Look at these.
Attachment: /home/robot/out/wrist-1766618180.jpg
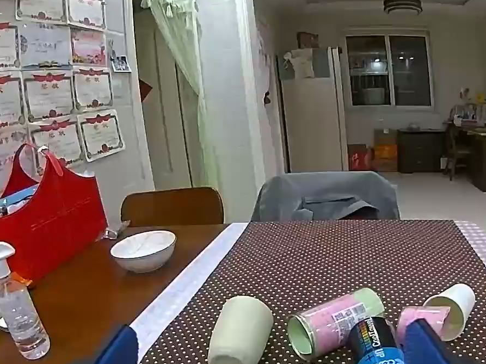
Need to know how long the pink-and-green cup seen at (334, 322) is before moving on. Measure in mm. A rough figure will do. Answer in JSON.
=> {"result_mm": 144}
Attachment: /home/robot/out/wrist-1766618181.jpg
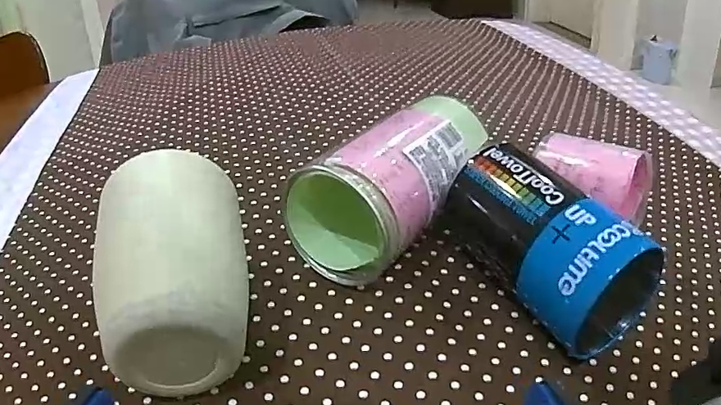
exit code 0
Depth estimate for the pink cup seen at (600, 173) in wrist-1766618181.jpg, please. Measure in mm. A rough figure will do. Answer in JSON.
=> {"result_mm": 248}
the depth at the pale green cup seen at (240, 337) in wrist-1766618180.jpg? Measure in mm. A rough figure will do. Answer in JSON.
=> {"result_mm": 412}
